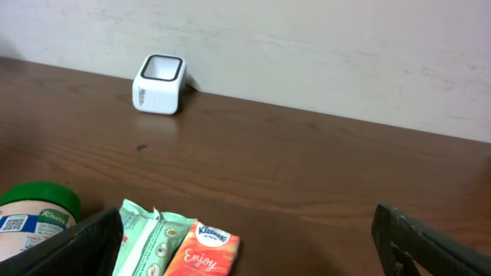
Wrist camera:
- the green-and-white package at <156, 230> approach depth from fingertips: 4.1 inches
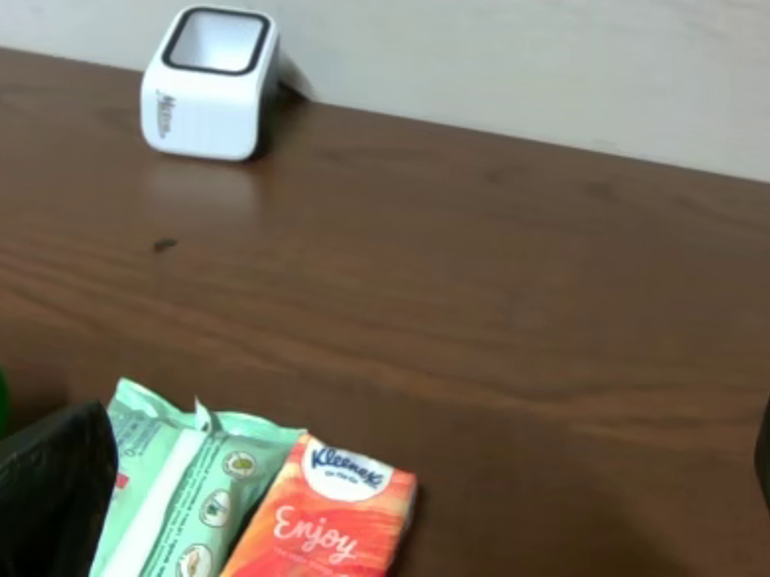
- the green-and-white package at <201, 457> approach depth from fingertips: 4.1 inches
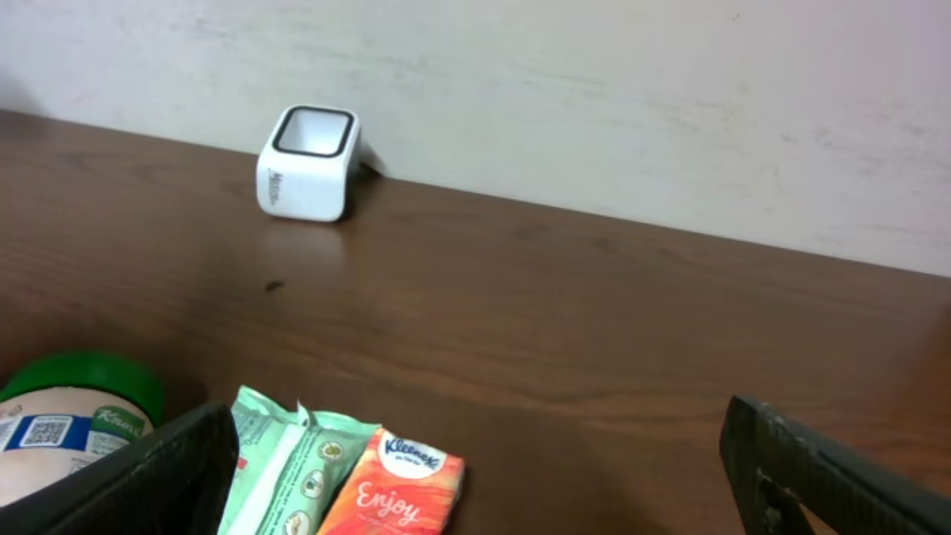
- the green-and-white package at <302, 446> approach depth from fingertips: 4.1 inches
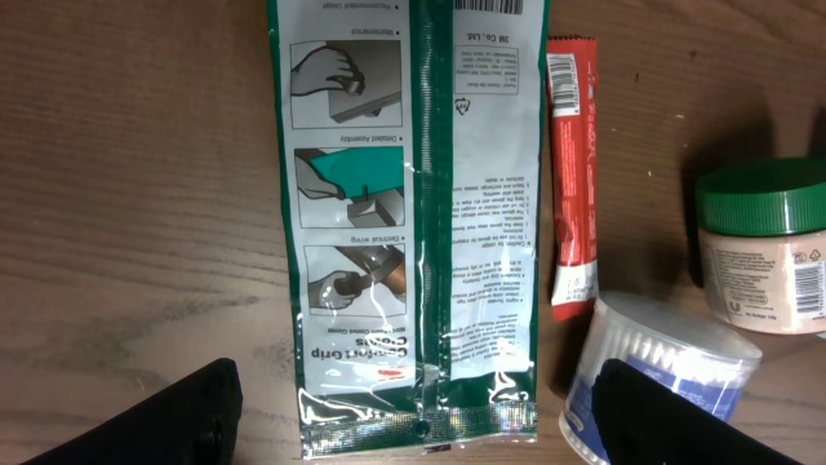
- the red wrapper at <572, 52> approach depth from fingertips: 6.7 inches
